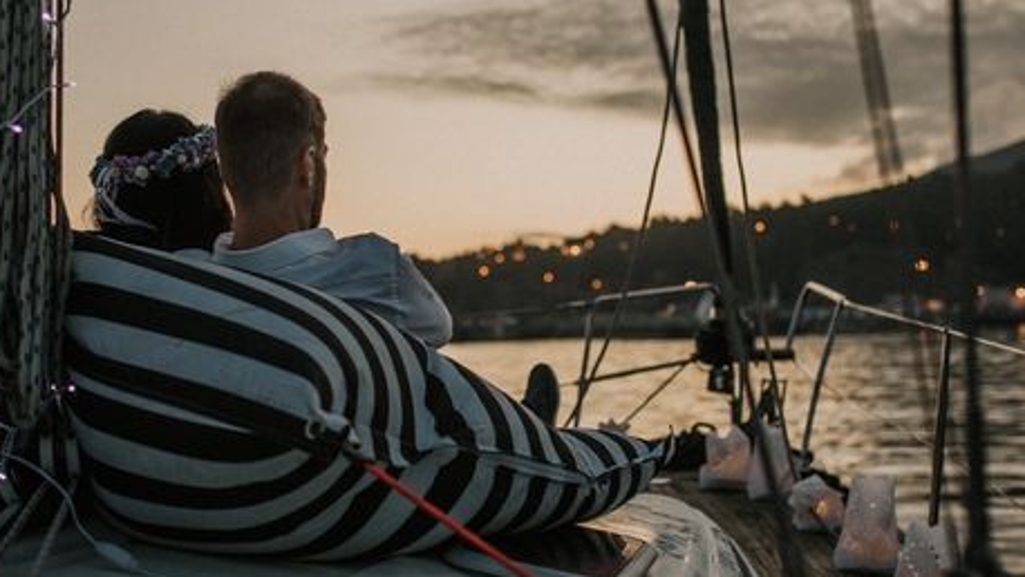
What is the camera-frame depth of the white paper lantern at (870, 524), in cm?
416.0
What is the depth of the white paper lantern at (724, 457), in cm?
606.6
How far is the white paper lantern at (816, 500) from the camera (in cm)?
491.0
